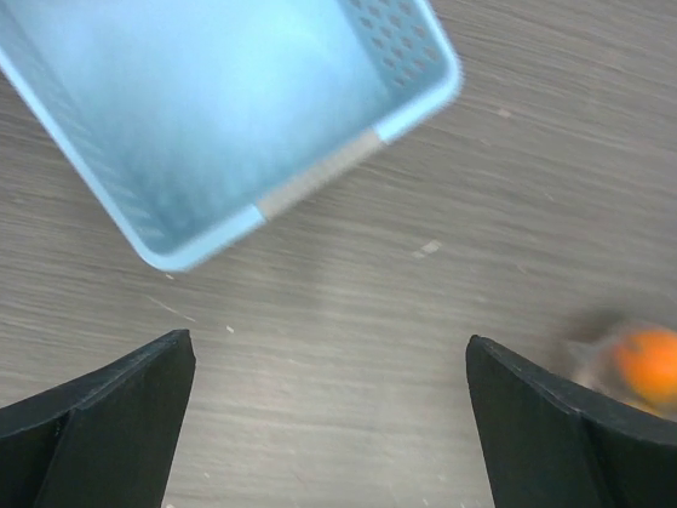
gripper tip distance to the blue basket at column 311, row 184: 13.3 cm
